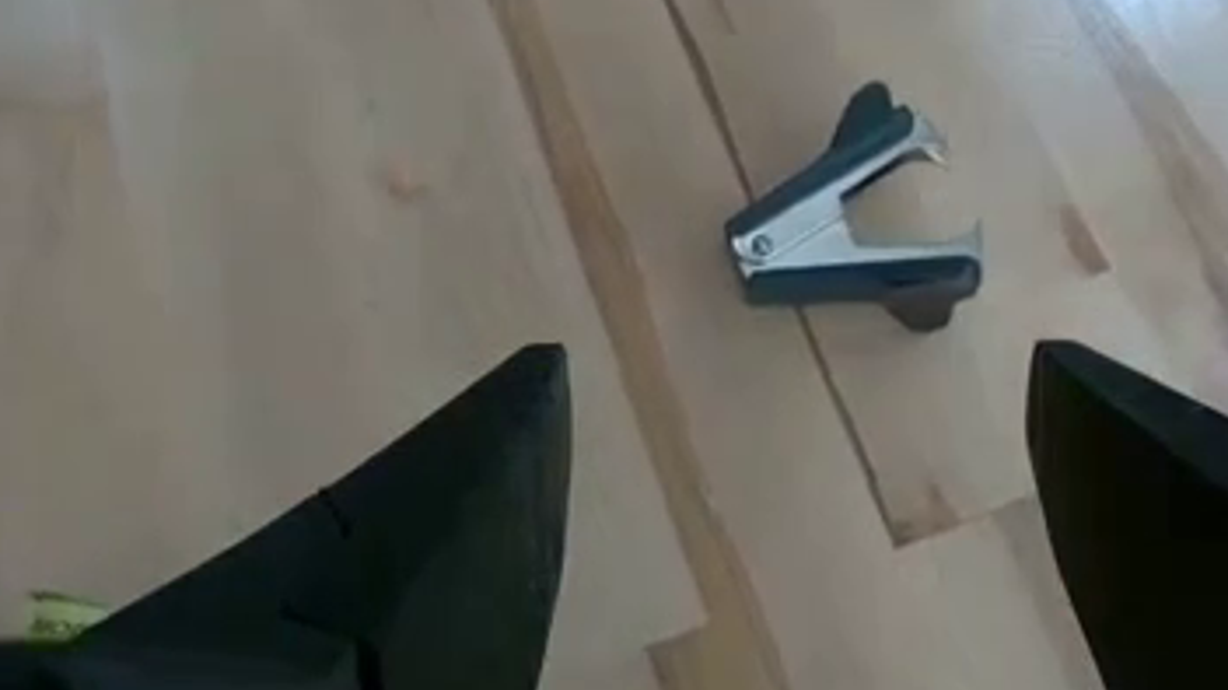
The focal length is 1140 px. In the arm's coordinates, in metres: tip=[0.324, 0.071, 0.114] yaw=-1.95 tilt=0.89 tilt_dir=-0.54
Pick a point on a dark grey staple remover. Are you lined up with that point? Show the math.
Dark grey staple remover: at (806, 264)
Where the gripper would land if lowered vertically: (636, 633)
Error right in the image ~ 0.033 m
Error up in the image ~ 0.078 m
Image right, in the arm's axes = (cos(yaw), sin(yaw)) = (cos(-1.95), sin(-1.95)) = (-0.370, -0.929)
Image up, in the arm's axes = (-sin(yaw), cos(yaw)) = (0.929, -0.370)
Move = error right * image right + error up * image up = 0.033 * (-0.370, -0.929) + 0.078 * (0.929, -0.370) = (0.060, -0.060) m
New position = tip + move = (0.324, 0.071) + (0.060, -0.060) = (0.384, 0.011) m
Distance to move = sqrt(0.060**2 + (-0.060)**2) = 0.085 m
Lined up (within 0.02 m)? 0.085 >= 0.02, so no
